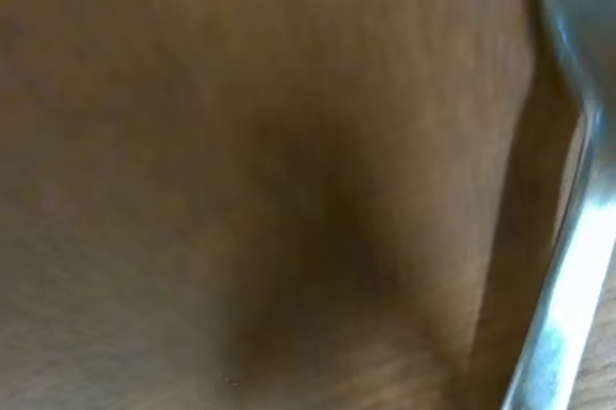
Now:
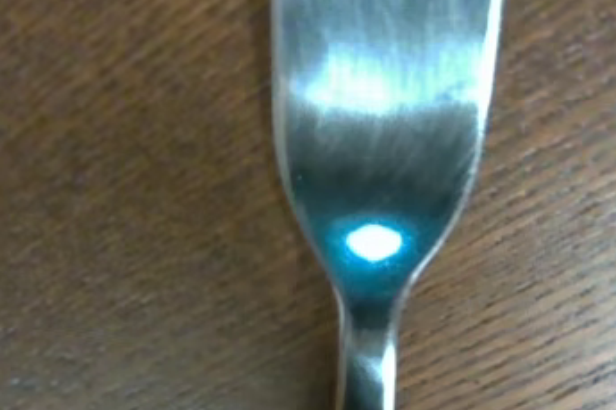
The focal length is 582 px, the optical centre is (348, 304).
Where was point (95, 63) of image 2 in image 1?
out of view
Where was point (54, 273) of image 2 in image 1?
[274, 80]
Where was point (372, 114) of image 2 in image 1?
out of view
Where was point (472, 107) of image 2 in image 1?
out of view
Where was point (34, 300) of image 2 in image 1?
[248, 109]
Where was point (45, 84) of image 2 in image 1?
out of view
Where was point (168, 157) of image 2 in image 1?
out of view
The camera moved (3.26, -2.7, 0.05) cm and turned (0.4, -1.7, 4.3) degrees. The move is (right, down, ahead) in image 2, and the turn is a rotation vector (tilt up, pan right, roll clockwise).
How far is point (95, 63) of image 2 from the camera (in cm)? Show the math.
Match in image 1: out of view, so can't triangulate
Depth ~ 7.4 cm
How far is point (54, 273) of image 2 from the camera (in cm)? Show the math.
Match in image 1: (274, 80)
Lens distortion: small
With the camera's turn undone = (274, 80) rotated by (-0.4, 1.7, -4.3) degrees = (275, 91)
Shift in x = 275 - 54 = 221 px
Pixels from centre = 275 - 348 = -73 px
Depth = (focal length * move right - pixels from centre * move ahead) / shift = (582 * 3.26 - (-73) * 0.05) / 221 = (1897.32 - (-3.65)) / 221 = 1900.97 / 221 = 8.6 cm
